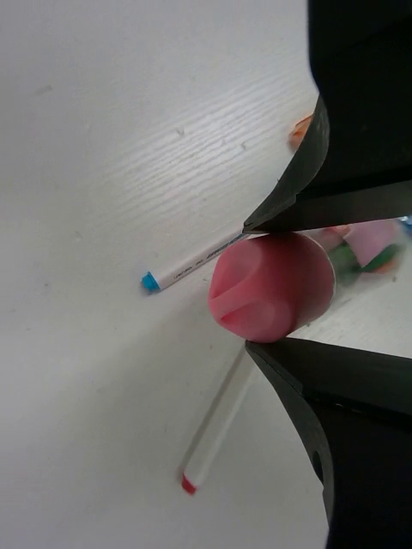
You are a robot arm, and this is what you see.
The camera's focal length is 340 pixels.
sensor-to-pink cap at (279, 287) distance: 123 millimeters
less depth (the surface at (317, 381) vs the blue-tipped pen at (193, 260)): The surface at (317, 381)
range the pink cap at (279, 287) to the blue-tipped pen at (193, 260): 89 millimeters
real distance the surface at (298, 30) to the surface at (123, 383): 256 millimeters
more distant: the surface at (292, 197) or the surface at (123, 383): The surface at (123, 383)
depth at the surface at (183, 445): 204 millimeters
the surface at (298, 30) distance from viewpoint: 227 millimeters
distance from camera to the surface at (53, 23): 200 millimeters
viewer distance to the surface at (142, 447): 199 millimeters
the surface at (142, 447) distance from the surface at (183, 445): 25 millimeters
